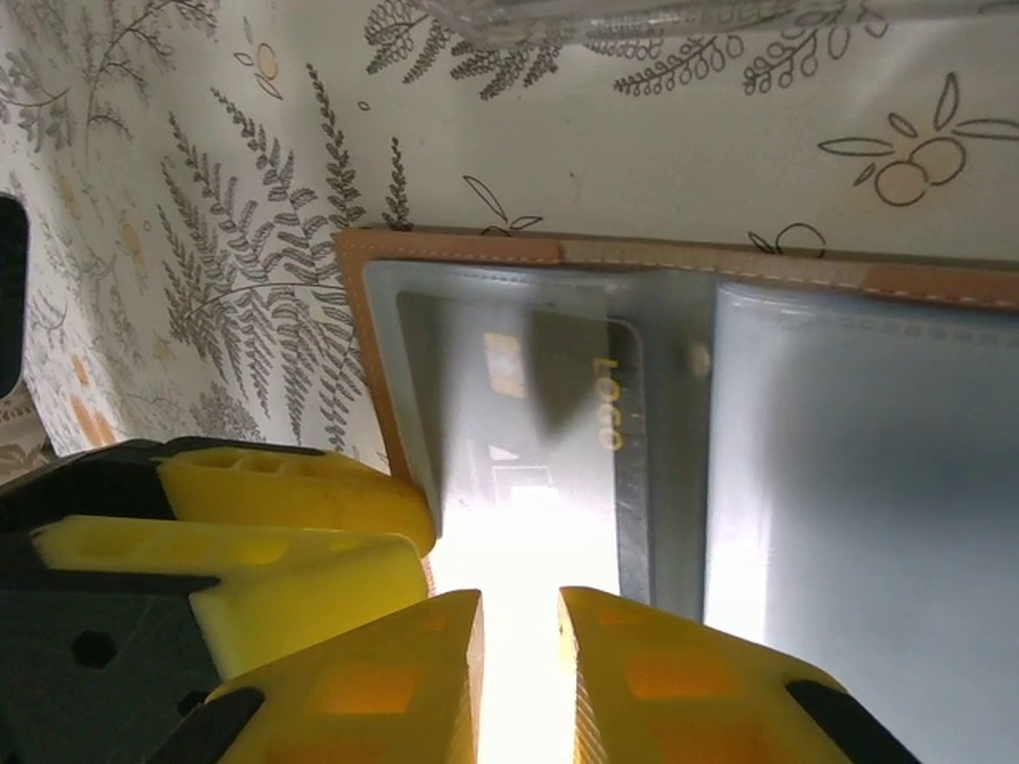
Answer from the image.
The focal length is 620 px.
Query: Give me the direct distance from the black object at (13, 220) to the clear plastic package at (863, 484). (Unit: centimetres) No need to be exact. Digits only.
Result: 16
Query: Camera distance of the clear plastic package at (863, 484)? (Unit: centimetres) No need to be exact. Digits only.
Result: 8
